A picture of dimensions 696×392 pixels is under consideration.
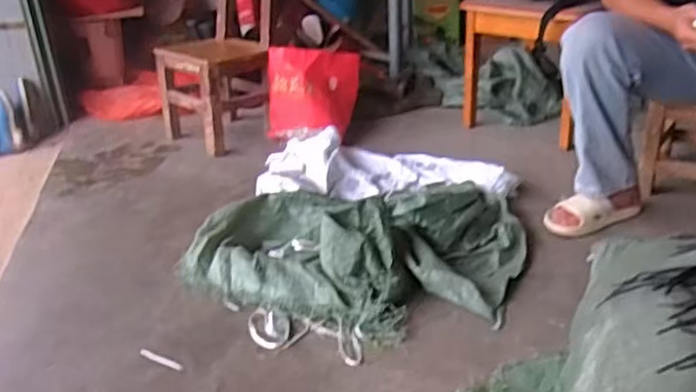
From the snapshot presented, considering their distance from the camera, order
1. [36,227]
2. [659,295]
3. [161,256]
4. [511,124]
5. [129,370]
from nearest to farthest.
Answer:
[659,295]
[129,370]
[161,256]
[36,227]
[511,124]

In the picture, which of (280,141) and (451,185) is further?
(280,141)

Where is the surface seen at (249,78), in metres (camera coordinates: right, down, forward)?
(-0.374, -0.448, 2.593)

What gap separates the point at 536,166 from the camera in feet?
8.461

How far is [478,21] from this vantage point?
7.830ft

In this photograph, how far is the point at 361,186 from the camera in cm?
205.0

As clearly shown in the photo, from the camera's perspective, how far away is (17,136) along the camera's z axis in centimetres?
268.3

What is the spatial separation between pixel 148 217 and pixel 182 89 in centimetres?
67.1

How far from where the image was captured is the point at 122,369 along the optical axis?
1337 mm

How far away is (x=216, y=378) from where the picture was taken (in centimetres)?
129.6

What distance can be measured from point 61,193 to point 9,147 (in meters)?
0.595

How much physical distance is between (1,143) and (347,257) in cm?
184.2

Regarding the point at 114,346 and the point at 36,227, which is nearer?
the point at 114,346

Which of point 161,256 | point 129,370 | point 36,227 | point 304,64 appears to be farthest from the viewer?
point 304,64

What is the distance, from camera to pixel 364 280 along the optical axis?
143.3 cm

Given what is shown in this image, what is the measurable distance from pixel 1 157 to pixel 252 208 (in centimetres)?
138.6

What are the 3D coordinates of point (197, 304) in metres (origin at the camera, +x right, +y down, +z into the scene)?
(-0.336, 0.242, 1.519)

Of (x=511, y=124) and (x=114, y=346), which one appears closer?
(x=114, y=346)

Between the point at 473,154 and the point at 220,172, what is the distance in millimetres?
983

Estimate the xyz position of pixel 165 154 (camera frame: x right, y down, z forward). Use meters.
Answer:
(-0.665, -0.152, 2.482)

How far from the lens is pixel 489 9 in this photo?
237.5cm

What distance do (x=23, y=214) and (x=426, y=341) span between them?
1369mm

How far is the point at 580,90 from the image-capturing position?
5.292ft
